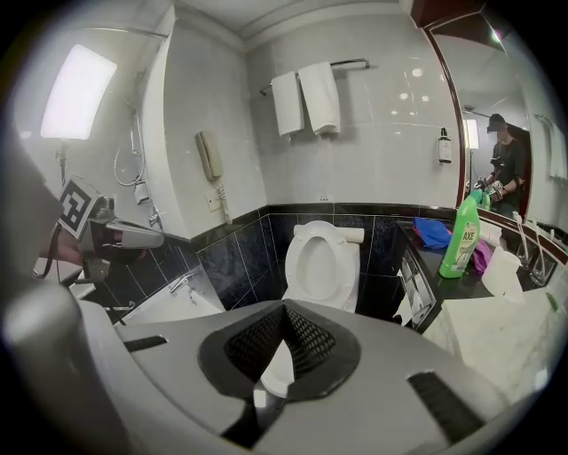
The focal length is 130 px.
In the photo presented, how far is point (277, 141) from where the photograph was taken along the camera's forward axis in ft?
2.377

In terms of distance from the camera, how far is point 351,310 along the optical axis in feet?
1.989

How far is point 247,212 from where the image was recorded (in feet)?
2.521

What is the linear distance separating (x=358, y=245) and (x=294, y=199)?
0.474m

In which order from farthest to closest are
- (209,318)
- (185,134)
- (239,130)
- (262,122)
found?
(262,122) → (239,130) → (185,134) → (209,318)

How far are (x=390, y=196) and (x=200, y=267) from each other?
0.990 metres

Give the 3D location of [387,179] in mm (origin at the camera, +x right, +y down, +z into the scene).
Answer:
(510, -249, 551)

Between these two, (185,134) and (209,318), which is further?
(185,134)

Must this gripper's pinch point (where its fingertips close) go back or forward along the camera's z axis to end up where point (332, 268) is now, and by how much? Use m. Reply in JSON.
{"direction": "forward", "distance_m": 0.507}

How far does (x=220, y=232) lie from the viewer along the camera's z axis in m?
0.611

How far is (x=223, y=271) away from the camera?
2.076ft

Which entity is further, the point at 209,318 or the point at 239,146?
the point at 239,146

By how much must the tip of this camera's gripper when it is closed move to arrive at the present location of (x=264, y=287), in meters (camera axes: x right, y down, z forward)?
(-0.150, 0.388, 0.861)

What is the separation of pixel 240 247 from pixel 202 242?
242 millimetres

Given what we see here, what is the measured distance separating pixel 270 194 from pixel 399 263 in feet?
2.803

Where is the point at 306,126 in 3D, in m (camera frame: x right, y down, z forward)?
(0.116, -0.564, 0.620)

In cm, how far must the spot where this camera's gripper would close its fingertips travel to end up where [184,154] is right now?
61.0

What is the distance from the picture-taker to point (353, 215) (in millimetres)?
700

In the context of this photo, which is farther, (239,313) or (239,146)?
(239,146)

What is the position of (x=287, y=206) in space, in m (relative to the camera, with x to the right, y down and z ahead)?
(0.011, -0.153, 0.872)

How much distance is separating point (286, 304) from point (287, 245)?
0.905 metres

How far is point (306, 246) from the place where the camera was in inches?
25.34

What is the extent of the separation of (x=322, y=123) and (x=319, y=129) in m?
0.032

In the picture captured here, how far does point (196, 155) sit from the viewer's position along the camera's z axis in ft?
1.508

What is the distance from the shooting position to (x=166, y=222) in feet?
1.890

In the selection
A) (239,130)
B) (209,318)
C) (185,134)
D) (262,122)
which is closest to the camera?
(209,318)

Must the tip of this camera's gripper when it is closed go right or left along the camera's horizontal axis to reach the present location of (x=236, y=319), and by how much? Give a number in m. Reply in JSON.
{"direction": "left", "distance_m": 0.024}
